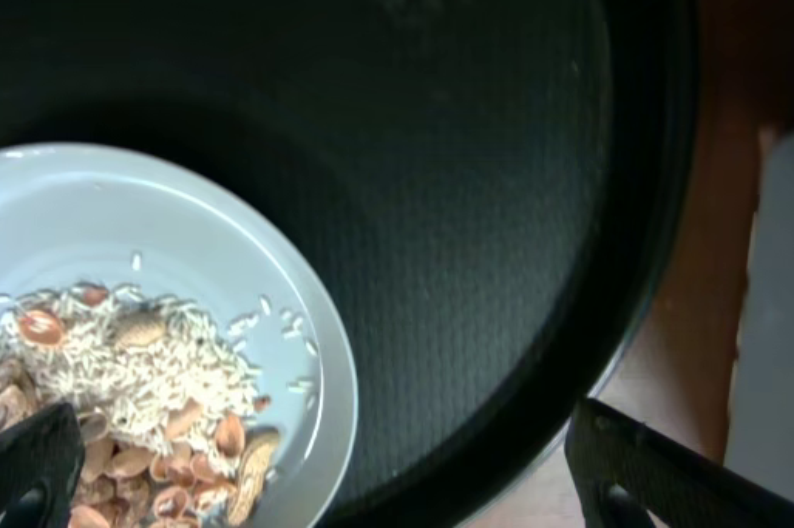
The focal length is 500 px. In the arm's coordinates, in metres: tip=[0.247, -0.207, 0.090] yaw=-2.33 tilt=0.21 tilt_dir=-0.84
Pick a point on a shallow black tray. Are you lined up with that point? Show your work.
Shallow black tray: pixel (439, 116)
Where the gripper would land: (321, 290)
Gap right in the picture ≈ 0.040 m
Gap up in the picture ≈ 0.059 m
Picture right, in the arm's axes = (cos(yaw), sin(yaw)) = (cos(-2.33), sin(-2.33)) = (-0.688, -0.725)
Picture up, in the arm's axes = (-sin(yaw), cos(yaw)) = (0.725, -0.688)
Move = gap right × picture right + gap up × picture up = 0.040 × (-0.688, -0.725) + 0.059 × (0.725, -0.688) = (0.015, -0.070) m
Target = tip + move = (0.247, -0.207) + (0.015, -0.070) = (0.262, -0.277) m
Distance to move = √(0.015² + (-0.070)²) = 0.072 m
Lined up (within 0.02 m)? 0.072 ≥ 0.02, so no
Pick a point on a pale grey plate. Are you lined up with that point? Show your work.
Pale grey plate: pixel (30, 220)
Where the gripper would land: (321, 290)
Gap right in the picture ≈ -0.104 m
Gap up in the picture ≈ 0.021 m
Picture right, in the arm's axes = (cos(yaw), sin(yaw)) = (cos(-2.33), sin(-2.33)) = (-0.688, -0.725)
Picture up, in the arm's axes = (-sin(yaw), cos(yaw)) = (0.725, -0.688)
Move = gap right × picture right + gap up × picture up = -0.104 × (-0.688, -0.725) + 0.021 × (0.725, -0.688) = (0.087, 0.061) m
Target = tip + move = (0.247, -0.207) + (0.087, 0.061) = (0.334, -0.146) m
Distance to move = √(0.087² + 0.061²) = 0.106 m
Lined up (within 0.02 m)? 0.106 ≥ 0.02, so no
